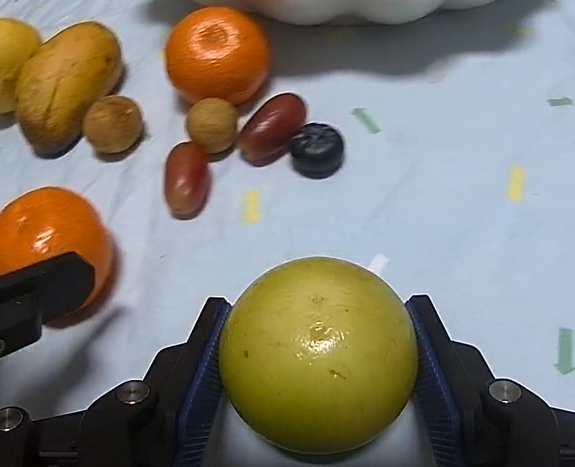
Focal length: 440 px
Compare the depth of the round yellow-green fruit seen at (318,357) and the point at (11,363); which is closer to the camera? The round yellow-green fruit seen at (318,357).
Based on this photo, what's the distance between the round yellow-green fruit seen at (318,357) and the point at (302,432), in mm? 18 mm.
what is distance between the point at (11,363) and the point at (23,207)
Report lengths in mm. 57 mm.
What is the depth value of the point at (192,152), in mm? 161 mm.
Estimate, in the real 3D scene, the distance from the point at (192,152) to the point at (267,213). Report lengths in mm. 37 mm.
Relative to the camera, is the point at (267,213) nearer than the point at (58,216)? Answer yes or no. No.
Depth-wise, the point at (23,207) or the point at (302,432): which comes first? The point at (302,432).
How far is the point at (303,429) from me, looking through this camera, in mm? 85 mm.
